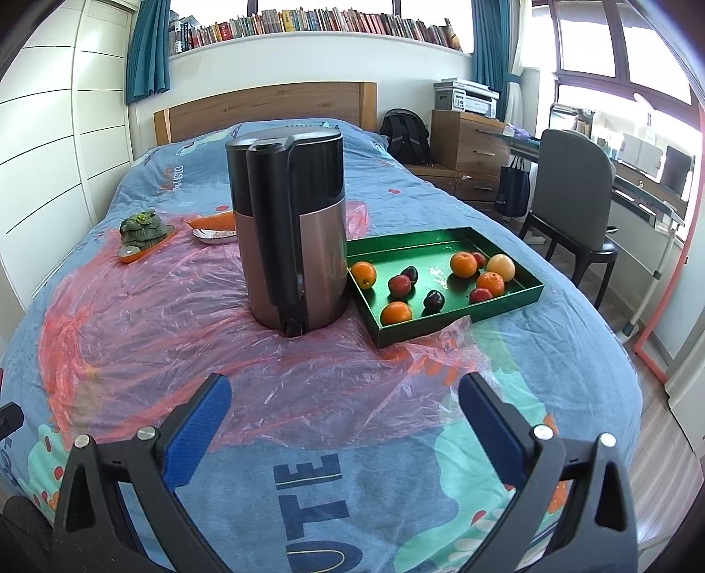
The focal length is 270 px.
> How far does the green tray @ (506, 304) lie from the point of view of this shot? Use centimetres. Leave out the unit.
33.9
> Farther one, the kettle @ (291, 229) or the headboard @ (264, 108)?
headboard
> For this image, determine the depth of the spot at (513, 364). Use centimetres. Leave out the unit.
27.4
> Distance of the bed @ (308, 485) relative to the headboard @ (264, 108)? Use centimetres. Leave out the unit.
189.7
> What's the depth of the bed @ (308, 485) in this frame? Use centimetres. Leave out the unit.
18.7
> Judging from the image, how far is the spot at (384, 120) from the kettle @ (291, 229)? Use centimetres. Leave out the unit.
184.7
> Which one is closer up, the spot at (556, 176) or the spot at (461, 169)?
spot at (556, 176)
